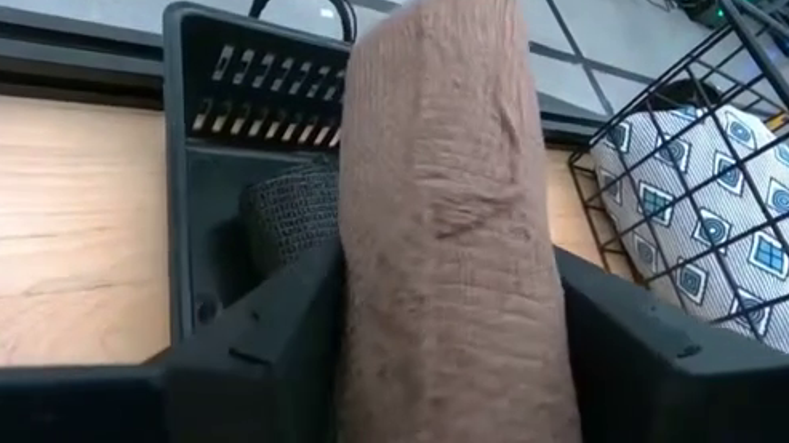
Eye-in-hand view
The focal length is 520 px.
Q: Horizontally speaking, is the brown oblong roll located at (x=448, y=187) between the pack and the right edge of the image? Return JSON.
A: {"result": "no"}
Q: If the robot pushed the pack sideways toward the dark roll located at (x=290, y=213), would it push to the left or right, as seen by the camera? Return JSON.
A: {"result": "left"}
